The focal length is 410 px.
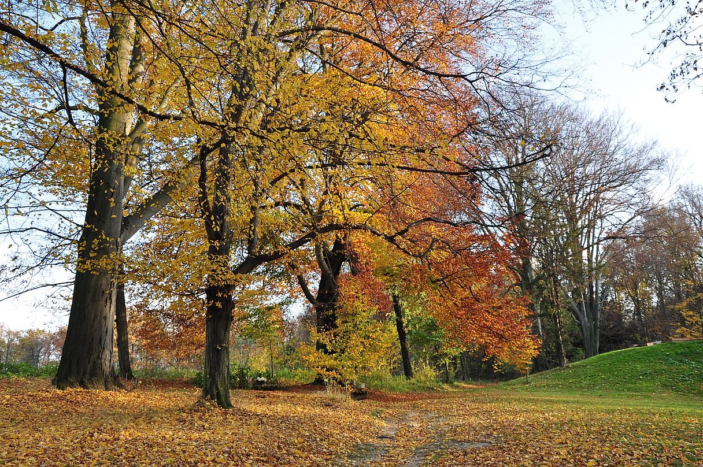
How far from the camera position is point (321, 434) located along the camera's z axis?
727 centimetres

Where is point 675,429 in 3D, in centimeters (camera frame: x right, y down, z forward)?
(521, 315, 664)

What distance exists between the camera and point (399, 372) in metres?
28.6

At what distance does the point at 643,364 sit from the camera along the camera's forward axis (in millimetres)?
17516

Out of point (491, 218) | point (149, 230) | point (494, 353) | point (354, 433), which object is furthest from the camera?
point (494, 353)

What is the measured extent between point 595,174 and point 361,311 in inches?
448

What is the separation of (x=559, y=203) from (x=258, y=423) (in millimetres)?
6023

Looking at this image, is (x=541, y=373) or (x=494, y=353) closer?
(x=494, y=353)

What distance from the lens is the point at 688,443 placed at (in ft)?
18.4

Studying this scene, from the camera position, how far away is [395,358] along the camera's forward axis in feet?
75.0

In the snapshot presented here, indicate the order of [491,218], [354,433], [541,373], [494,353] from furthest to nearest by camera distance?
1. [541,373]
2. [494,353]
3. [354,433]
4. [491,218]

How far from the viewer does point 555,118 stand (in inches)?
702

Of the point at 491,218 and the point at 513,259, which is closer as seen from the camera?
the point at 491,218

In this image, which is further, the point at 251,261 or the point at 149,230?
the point at 149,230

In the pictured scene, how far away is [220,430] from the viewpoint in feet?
21.0

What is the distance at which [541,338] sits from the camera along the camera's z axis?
25047 mm

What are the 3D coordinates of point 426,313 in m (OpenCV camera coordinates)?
(3.37, 3.58, 18.45)

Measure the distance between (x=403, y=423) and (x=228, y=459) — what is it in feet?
18.6

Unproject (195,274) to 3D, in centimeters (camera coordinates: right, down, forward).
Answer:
(-294, 78, 776)

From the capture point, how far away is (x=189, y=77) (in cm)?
499

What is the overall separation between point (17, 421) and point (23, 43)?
516 centimetres

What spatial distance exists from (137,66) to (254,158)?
271 inches

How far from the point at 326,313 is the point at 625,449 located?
9163mm
